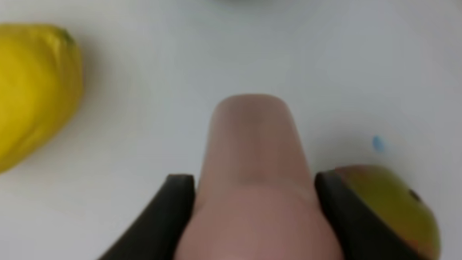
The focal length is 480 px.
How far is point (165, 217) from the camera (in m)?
0.094
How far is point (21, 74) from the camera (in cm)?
19.7
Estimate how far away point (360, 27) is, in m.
0.285
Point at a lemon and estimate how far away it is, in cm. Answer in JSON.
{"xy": [32, 61], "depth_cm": 20.1}
